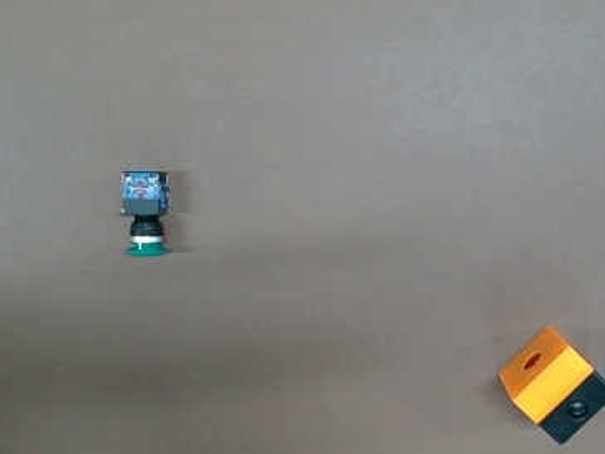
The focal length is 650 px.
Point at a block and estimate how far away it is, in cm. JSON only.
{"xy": [549, 379], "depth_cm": 57.7}
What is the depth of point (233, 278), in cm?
63.6
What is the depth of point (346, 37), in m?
0.589
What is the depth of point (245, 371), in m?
0.657
